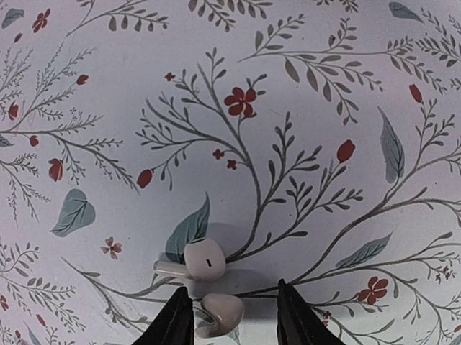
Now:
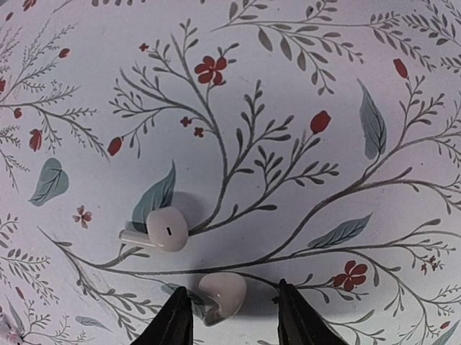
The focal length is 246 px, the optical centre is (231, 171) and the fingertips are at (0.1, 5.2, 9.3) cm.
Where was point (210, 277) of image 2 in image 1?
[244, 301]
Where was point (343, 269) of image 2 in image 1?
[366, 285]
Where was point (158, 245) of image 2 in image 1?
[197, 276]
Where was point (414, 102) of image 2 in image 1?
[428, 125]
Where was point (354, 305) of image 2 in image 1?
[376, 317]
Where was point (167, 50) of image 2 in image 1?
[195, 81]
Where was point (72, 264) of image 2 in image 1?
[100, 293]
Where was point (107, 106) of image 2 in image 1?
[134, 138]
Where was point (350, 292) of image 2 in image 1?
[373, 305]
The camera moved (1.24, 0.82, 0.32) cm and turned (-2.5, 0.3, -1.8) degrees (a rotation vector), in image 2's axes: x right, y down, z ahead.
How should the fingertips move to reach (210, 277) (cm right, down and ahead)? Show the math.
Match in image 1: (244, 301)
Lens distortion: too large to triangulate
Depth ~ 9.6 cm
Right of the camera ~ -0.9 cm
Down from the camera ~ 4.4 cm
From the fingertips = (right, down, depth) - fingertips = (-0.9, 4.4, 9.6) - (0.1, 5.2, 9.3) = (-1.0, -0.8, 0.3) cm
Between the fingers? maybe
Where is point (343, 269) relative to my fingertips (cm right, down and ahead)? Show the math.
Match in image 1: (366, 285)
Lens distortion: too large to triangulate
Depth ~ 9.3 cm
Right of the camera ~ 4.8 cm
Down from the camera ~ 4.3 cm
From the fingertips = (right, down, depth) - fingertips = (4.8, 4.3, 9.3) - (0.1, 5.2, 9.3) = (4.7, -0.9, 0.0) cm
Between the fingers? maybe
